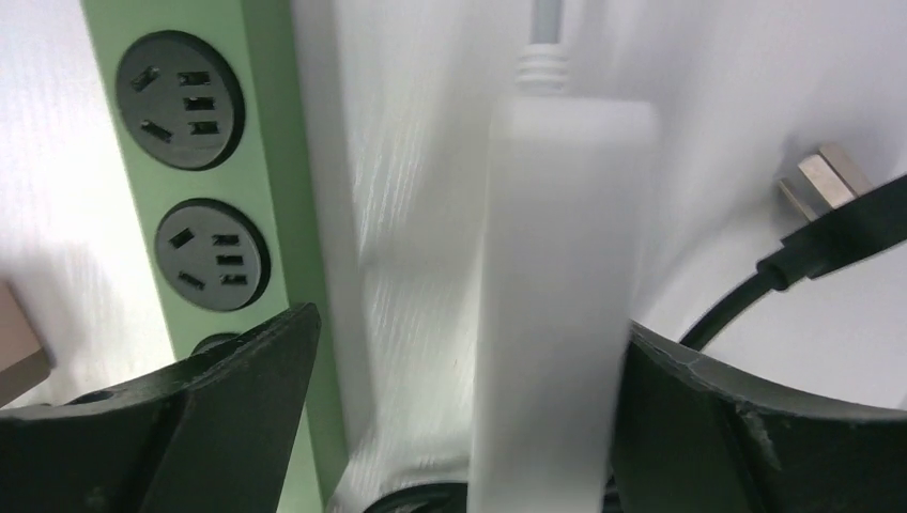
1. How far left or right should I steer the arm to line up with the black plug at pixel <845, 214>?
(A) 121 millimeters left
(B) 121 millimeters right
B
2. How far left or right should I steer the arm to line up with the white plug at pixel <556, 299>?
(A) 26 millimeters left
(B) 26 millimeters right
B
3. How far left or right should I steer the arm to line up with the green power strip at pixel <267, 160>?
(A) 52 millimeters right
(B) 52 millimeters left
B
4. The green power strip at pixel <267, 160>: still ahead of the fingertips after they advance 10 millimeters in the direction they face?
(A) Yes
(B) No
A
